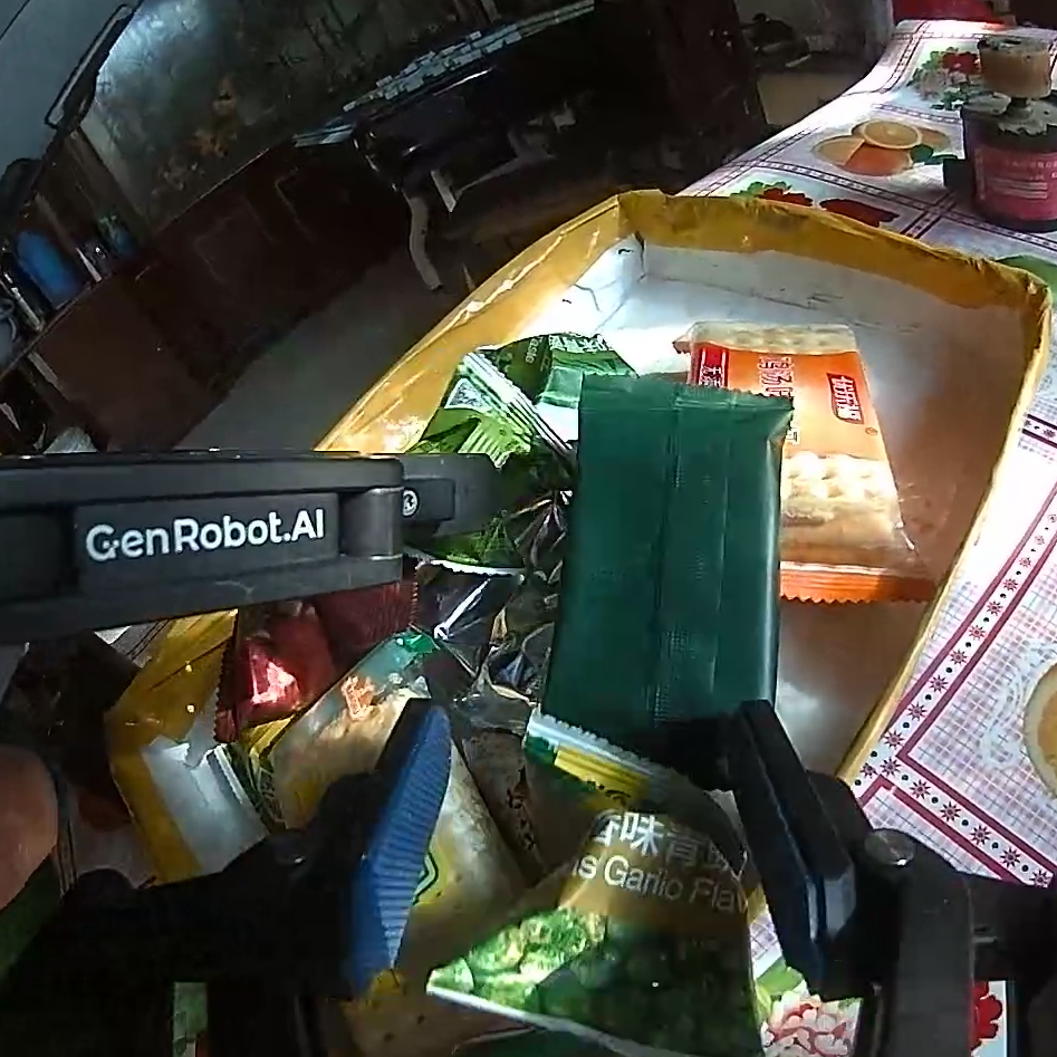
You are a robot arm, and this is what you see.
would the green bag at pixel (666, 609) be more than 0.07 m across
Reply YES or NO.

NO

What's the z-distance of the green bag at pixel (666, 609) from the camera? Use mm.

It's about 136 mm away.

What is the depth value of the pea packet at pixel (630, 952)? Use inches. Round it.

Close to 4 in.

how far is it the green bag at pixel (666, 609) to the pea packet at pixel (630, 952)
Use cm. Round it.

Close to 7 cm.

